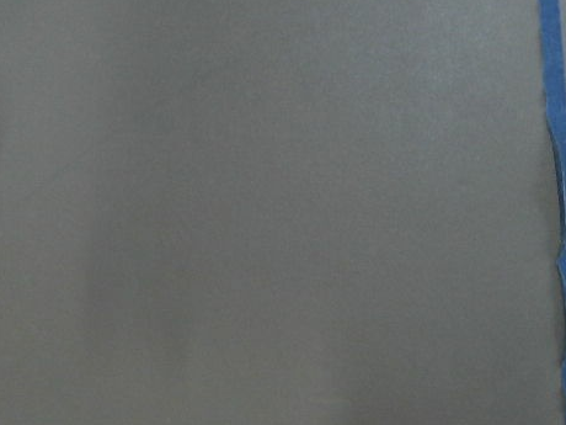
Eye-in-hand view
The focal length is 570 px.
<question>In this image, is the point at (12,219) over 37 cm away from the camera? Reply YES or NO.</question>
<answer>NO</answer>
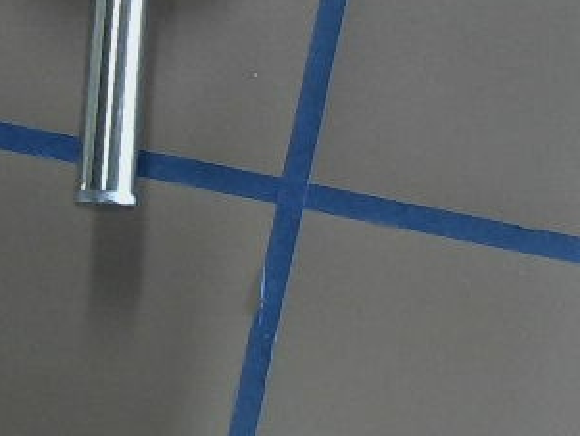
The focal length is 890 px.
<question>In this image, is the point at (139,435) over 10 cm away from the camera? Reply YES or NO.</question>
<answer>YES</answer>
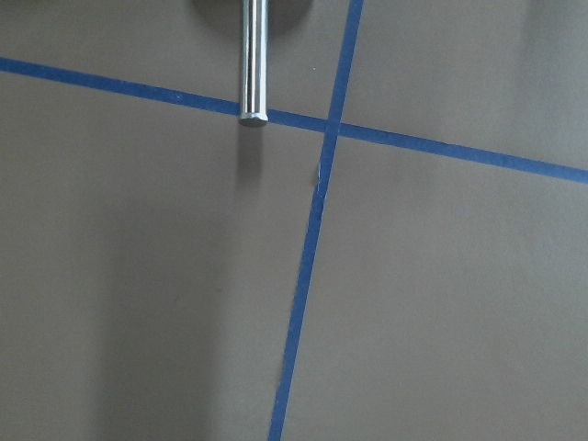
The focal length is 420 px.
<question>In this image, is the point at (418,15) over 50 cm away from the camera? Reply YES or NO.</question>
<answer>NO</answer>
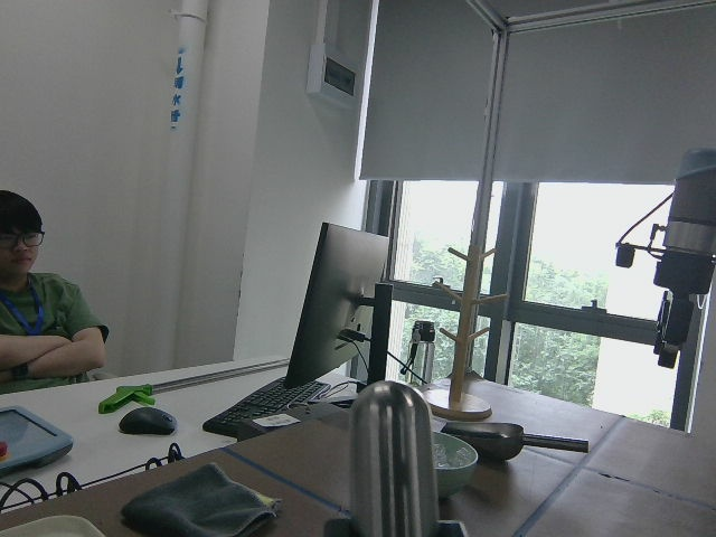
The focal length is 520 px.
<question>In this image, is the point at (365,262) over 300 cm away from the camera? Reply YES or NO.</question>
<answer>NO</answer>
